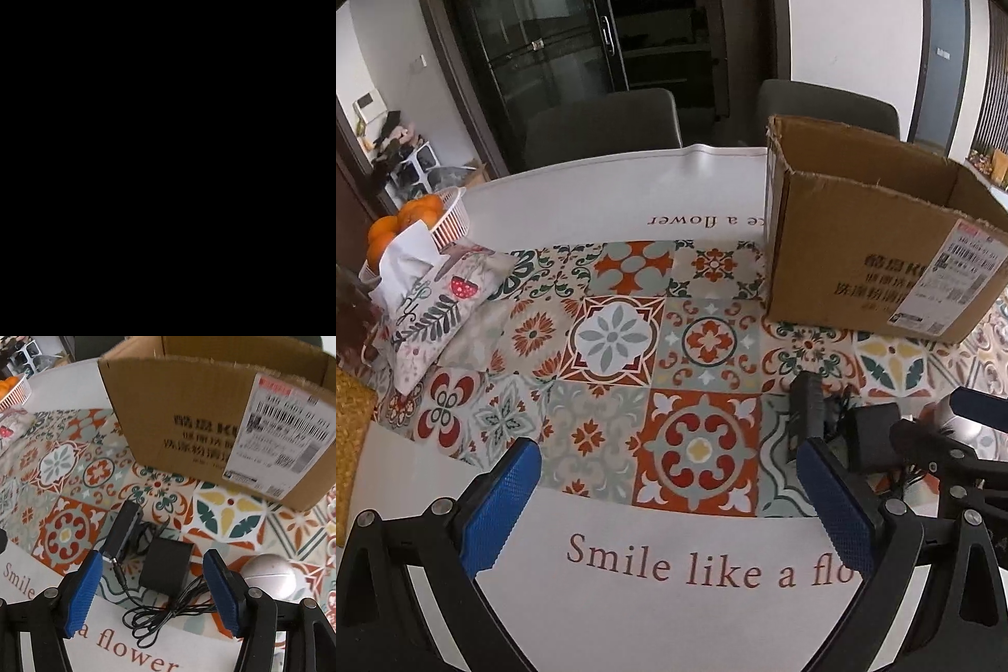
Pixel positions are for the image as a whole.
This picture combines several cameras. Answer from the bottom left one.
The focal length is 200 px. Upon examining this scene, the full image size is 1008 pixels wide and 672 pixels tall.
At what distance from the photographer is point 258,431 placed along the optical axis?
14.2 cm

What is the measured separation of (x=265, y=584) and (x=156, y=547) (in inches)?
4.32

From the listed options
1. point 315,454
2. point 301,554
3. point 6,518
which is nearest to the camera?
point 315,454

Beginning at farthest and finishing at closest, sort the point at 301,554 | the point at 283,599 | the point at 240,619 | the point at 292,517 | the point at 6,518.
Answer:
the point at 6,518
the point at 292,517
the point at 301,554
the point at 283,599
the point at 240,619

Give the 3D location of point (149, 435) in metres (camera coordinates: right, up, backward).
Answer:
(-0.019, 0.070, -0.197)

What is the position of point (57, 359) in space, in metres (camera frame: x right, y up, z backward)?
(-0.949, 1.286, -1.220)

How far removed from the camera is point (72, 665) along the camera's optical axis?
0.158 metres

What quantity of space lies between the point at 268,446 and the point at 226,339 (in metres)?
0.160

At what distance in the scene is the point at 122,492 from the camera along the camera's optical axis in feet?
0.829

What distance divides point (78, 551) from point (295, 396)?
0.265 m

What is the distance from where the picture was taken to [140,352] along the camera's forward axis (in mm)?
185

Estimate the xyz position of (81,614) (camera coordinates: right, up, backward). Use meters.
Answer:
(-0.037, -0.050, -0.074)

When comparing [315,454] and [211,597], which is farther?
[211,597]

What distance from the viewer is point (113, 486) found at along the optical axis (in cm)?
25.8

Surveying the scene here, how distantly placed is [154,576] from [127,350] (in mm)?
229

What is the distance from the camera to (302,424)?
0.115 metres

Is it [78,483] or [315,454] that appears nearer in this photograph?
[315,454]

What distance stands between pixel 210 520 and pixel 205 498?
0.029 meters

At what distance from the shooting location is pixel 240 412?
0.134 meters

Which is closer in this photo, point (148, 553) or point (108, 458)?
point (148, 553)

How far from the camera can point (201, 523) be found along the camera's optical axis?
0.221 m

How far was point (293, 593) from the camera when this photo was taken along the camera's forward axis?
0.170 meters

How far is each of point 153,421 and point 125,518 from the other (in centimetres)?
10.1
